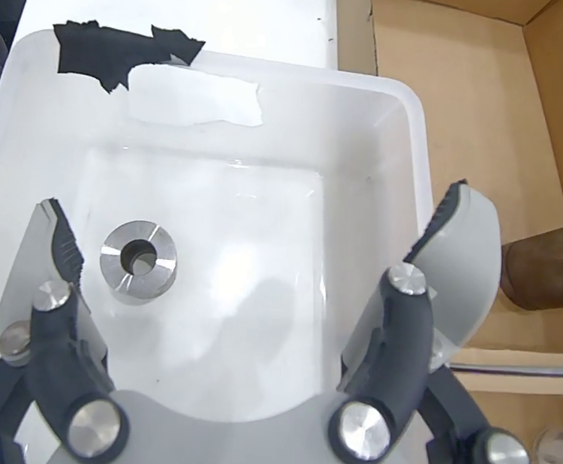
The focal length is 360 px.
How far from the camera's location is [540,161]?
319 mm

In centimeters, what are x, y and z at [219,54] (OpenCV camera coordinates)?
(-3.0, -8.4, 15.9)

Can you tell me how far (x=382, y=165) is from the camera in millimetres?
201

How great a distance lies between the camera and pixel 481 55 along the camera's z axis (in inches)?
13.07

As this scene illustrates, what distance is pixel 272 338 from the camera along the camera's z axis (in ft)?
0.778

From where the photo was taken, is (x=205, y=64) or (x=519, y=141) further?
(x=519, y=141)

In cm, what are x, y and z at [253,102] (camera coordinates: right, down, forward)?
(-1.6, -7.0, 18.9)

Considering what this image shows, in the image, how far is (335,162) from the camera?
25.3 cm

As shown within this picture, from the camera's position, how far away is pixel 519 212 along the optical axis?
0.989 feet

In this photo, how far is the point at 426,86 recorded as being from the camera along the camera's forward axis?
0.307 m

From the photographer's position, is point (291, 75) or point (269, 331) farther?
point (269, 331)

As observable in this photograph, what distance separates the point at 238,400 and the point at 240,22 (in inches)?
11.17

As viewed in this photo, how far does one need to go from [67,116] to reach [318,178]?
17.2 centimetres

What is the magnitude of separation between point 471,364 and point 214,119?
0.188 metres

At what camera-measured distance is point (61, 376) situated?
7.2 cm

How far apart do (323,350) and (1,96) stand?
0.223 metres

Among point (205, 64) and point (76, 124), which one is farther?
point (76, 124)

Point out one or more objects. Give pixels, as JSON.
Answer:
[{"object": "clear bin", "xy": [1, 155]}, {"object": "metal ring", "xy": [138, 260]}]
